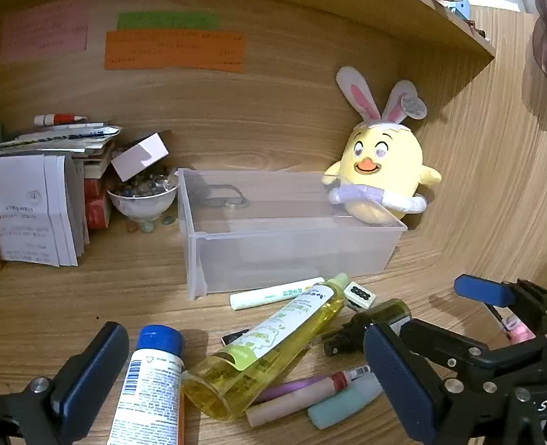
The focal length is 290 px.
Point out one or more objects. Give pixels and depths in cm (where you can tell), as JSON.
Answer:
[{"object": "clear plastic bin", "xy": [362, 245]}, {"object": "blue cap", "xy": [160, 340], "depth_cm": 17.6}, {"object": "dark green spray bottle", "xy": [381, 316]}, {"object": "yellow oil bottle", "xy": [270, 352], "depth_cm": 17.8}, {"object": "mint capsule", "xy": [344, 401], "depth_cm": 18.0}]

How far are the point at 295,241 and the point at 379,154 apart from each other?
0.246 metres

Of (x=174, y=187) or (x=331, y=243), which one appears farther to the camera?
(x=174, y=187)

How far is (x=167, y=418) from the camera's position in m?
0.136

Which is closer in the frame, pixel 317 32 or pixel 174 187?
pixel 174 187

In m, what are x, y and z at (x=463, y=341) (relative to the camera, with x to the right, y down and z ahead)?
(0.097, 0.056, 0.110)

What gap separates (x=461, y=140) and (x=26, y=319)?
24.88 inches

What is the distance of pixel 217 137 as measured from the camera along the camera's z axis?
0.435 meters

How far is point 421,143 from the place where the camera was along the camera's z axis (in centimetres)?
46.7

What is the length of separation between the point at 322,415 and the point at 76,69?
19.40 inches

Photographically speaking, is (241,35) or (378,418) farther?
(241,35)

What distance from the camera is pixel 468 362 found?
9.7 cm

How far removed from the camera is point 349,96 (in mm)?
462

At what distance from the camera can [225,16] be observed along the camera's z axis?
34.0 centimetres

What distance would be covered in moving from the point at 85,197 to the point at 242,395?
289mm

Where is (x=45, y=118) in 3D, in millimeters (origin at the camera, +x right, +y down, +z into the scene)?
(-319, -160, 291)

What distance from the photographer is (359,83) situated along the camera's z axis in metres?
0.443

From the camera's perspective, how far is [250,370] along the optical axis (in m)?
0.160
